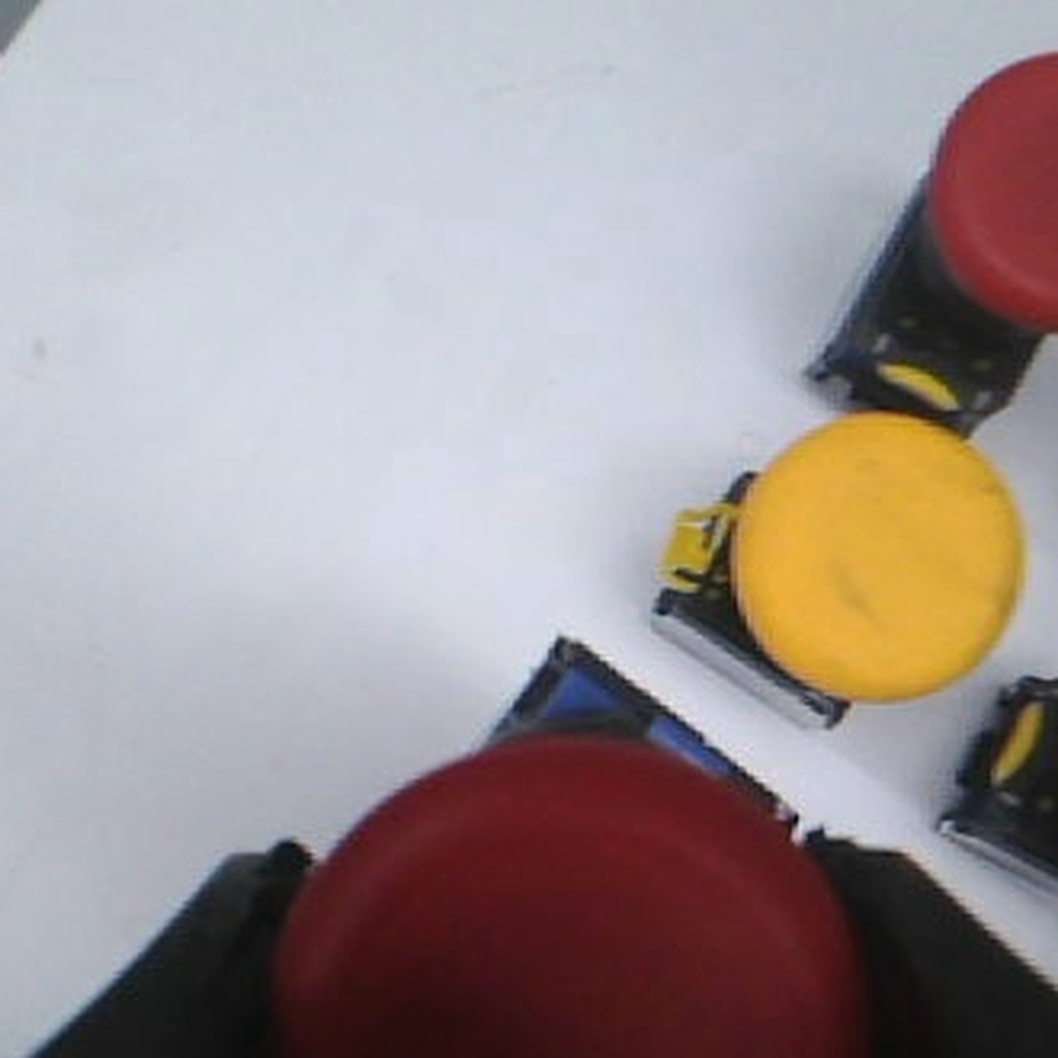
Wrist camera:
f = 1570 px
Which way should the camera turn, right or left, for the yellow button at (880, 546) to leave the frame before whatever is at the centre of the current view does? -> Left.
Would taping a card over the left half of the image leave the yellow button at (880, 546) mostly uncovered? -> Yes.
